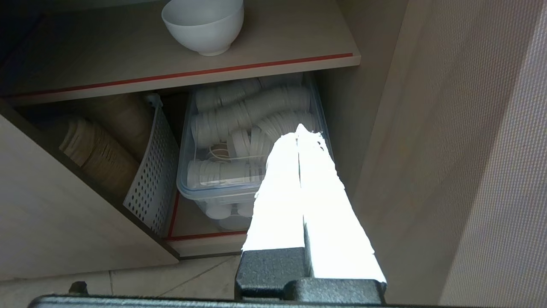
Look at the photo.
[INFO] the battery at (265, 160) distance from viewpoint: can't see any battery
